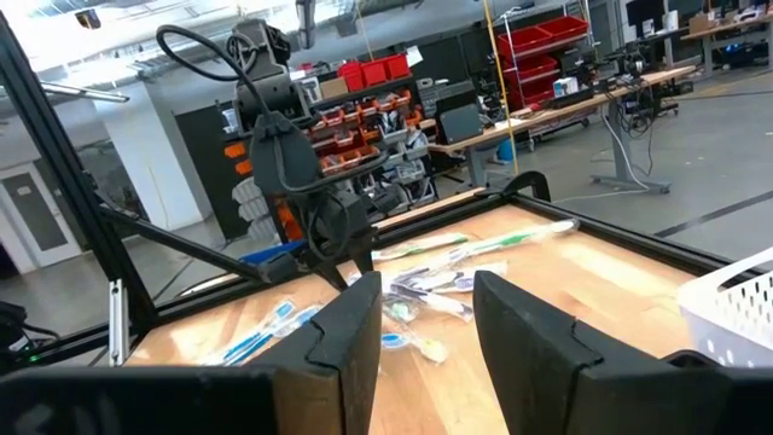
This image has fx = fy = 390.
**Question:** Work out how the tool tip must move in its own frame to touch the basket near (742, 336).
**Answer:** Right by 18.2 centimetres, down by 7.8 centimetres, forward by 8.1 centimetres.

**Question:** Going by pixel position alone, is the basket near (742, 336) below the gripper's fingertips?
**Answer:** Yes.

